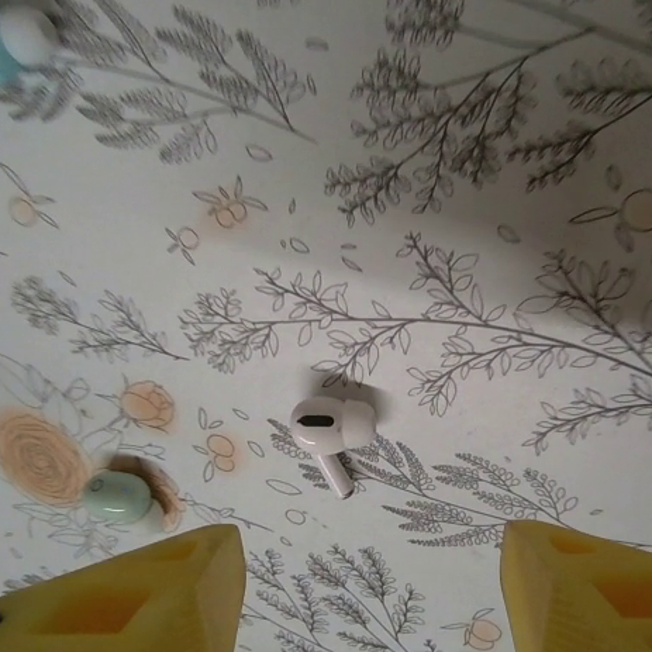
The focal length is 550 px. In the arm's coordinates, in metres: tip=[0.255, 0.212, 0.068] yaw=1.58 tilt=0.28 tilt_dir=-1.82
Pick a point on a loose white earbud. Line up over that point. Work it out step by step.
Loose white earbud: pixel (331, 424)
Going straight down, the gripper lands at: (427, 398)
Offset right in the picture ≈ -0.023 m
Offset up in the picture ≈ -0.004 m
Picture right, in the arm's axes = (cos(yaw), sin(yaw)) = (cos(1.58), sin(1.58)) = (-0.009, 1.000)
Picture up, in the arm's axes = (-sin(yaw), cos(yaw)) = (-1.000, -0.009)
Move = offset right · picture right + offset up · picture up = -0.023 · (-0.009, 1.000) + (-0.004) · (-1.000, -0.009) = (0.004, -0.023) m
Goal = tip + move = (0.255, 0.212) + (0.004, -0.023) = (0.259, 0.189) m
Length of the move = √(0.004² + (-0.023)²) = 0.023 m
Lined up before the move (within 0.02 m)? 0.023 ≥ 0.02, so no
